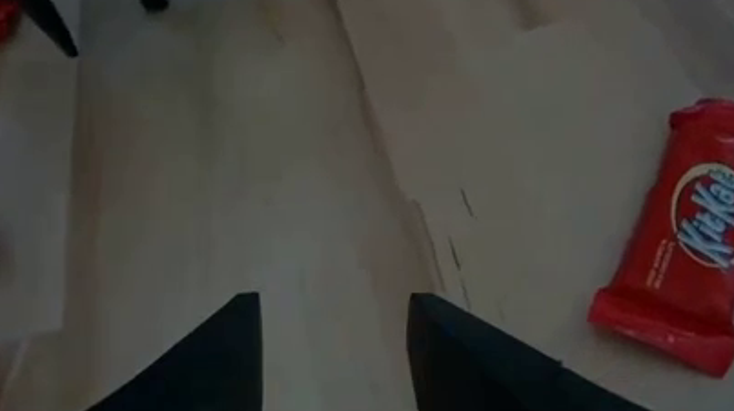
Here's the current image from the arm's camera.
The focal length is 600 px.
Suppose a robot must pull the red candy bar wrapper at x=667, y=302, not push it, so it lines up with the image centre. Which side of the red candy bar wrapper should the gripper hold, left or right? Left.
With x increasing rightward, is the step dx from the image centre to the red candy bar wrapper positive? Yes.
